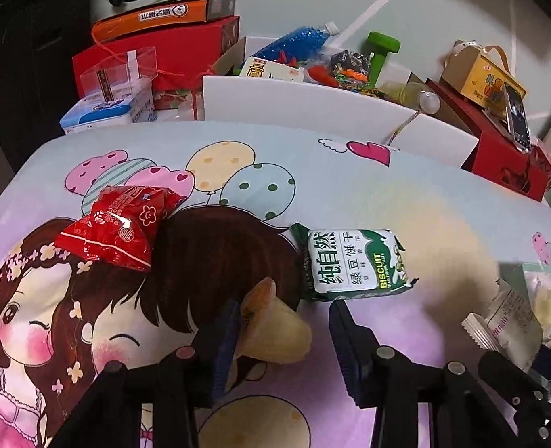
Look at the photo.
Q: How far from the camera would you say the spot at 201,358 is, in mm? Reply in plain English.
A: From where the picture was taken, the spot at 201,358 is about 72 mm away.
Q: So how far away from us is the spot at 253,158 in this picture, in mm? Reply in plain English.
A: The estimated depth of the spot at 253,158 from the camera is 218 mm.
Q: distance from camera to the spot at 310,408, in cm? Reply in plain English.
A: From the lens, the spot at 310,408 is about 10.5 cm away.
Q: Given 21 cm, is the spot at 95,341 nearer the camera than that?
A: yes
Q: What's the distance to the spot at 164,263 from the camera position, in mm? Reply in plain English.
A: From the lens, the spot at 164,263 is about 148 mm away.
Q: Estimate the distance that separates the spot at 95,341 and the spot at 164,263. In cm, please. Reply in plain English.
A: The spot at 95,341 and the spot at 164,263 sit about 7.0 cm from each other.
